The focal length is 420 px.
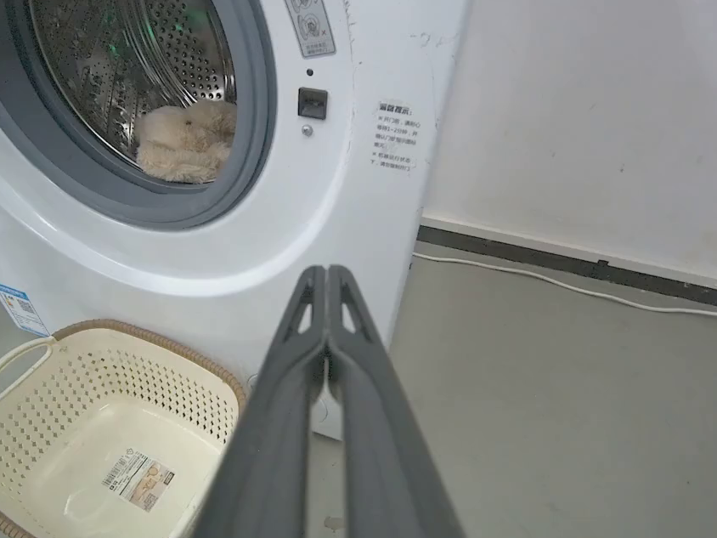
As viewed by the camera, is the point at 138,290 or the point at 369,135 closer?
the point at 369,135

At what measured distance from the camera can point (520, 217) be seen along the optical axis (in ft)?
2.960

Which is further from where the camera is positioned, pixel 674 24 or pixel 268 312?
pixel 674 24

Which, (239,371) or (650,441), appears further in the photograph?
(650,441)

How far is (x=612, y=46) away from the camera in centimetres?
71.0

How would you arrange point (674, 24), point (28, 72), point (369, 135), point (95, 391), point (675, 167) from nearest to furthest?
point (369, 135) < point (28, 72) < point (95, 391) < point (674, 24) < point (675, 167)

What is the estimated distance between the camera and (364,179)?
34.6cm

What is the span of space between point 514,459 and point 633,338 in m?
0.399

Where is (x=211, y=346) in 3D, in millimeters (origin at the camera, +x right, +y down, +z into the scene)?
(-197, 102, 537)

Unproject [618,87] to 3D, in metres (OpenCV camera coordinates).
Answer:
(0.428, -0.301, 0.738)

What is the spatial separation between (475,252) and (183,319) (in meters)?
0.677

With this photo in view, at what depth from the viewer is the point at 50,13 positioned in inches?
17.90

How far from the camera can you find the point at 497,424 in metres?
0.691

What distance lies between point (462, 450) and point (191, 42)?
2.306 feet

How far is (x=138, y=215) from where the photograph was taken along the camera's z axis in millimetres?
460

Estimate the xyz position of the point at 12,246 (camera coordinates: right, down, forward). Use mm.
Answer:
(-480, -33, 532)

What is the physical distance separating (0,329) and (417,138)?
0.849m

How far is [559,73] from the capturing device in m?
0.749

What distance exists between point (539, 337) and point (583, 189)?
11.55 inches

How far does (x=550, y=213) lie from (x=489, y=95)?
0.264 m

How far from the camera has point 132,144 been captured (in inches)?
22.57

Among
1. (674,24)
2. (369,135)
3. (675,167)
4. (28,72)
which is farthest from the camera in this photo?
(675,167)

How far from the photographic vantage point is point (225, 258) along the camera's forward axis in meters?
0.462
